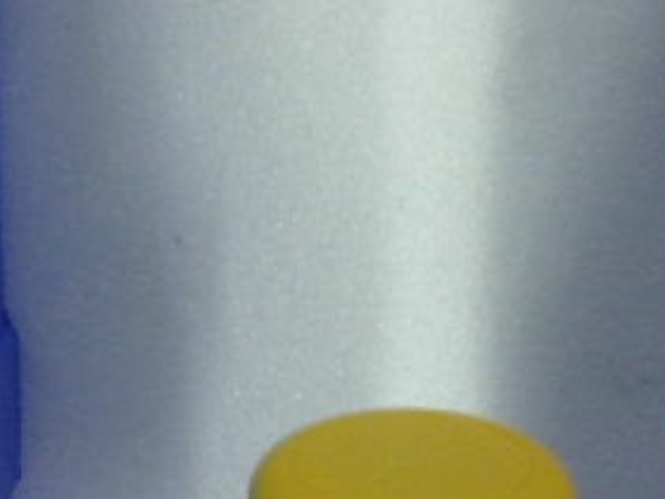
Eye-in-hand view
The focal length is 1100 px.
1. What is the distance between the camera and the point at 497,471?
A) 225 millimeters
B) 148 millimeters
C) 97 millimeters
B)
2. need distance the point at 15,319 to the point at 117,483
A) 61 millimeters
B) 151 millimeters
C) 39 millimeters
D) 96 millimeters
C)
3. In three-dimensional space, how far apart are the point at 592,131 and the point at 1,105?
A) 54 millimeters
B) 113 millimeters
B)
